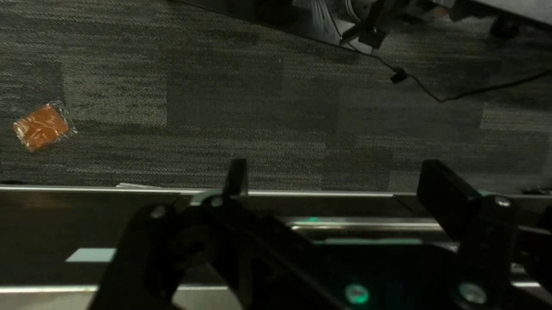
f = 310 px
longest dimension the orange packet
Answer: 153 mm
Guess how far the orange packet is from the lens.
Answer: 879 mm
